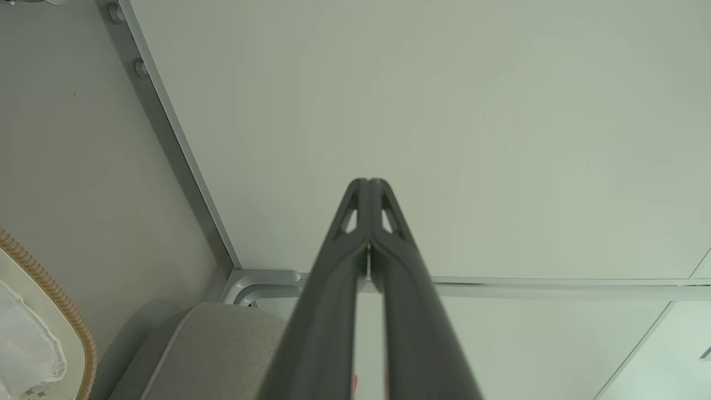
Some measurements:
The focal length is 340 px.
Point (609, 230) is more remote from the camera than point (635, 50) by 223 mm.
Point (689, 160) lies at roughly 570 mm from the camera.
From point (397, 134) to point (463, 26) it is 211 mm.
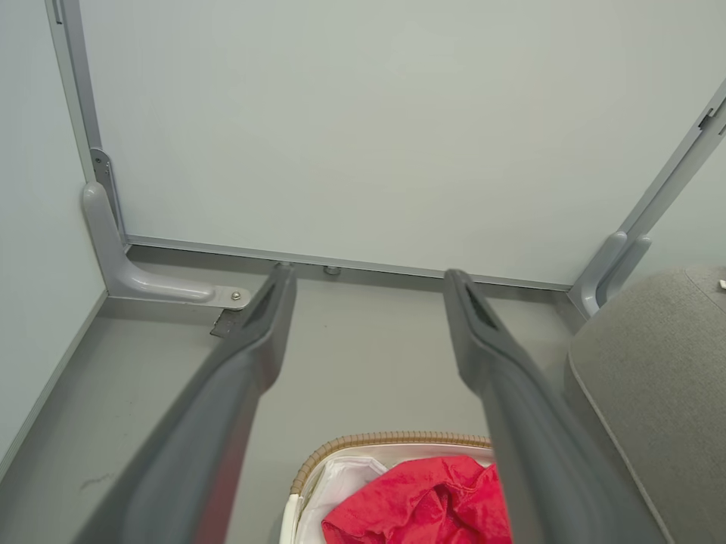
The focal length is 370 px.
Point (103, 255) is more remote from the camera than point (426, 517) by 120 mm.
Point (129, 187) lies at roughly 582 mm from the camera.
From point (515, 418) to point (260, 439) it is 525 mm.
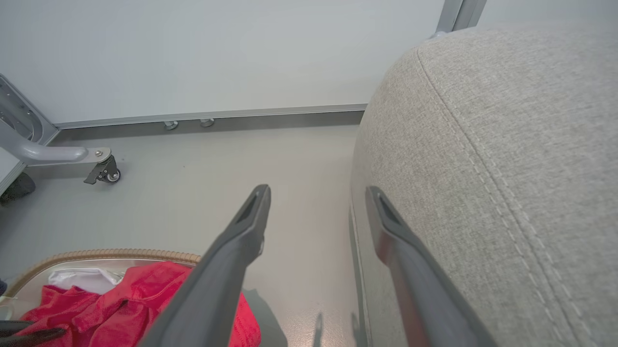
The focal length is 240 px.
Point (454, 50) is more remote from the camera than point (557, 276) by 104 mm.
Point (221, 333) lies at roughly 62 mm from the camera.
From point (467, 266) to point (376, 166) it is 117 mm.
